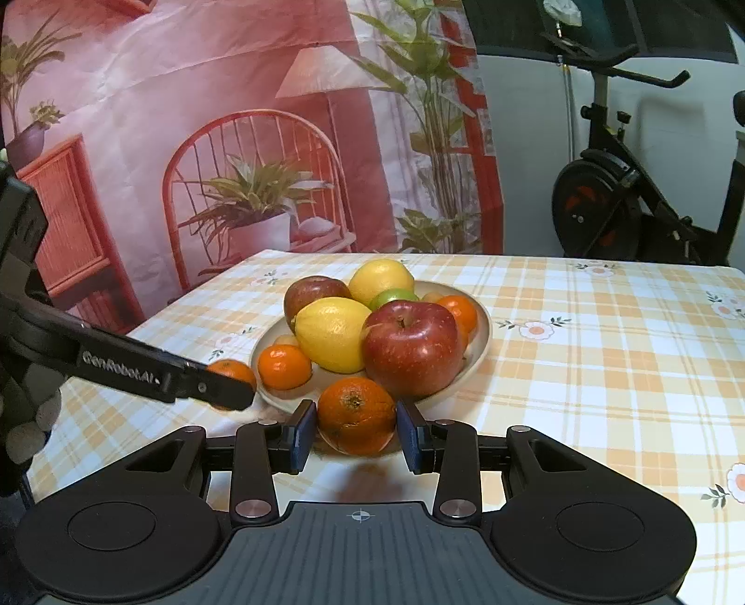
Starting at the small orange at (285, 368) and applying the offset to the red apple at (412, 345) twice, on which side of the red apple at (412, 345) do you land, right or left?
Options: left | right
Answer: right
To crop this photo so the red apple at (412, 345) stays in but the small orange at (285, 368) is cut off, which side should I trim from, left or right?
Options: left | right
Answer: left
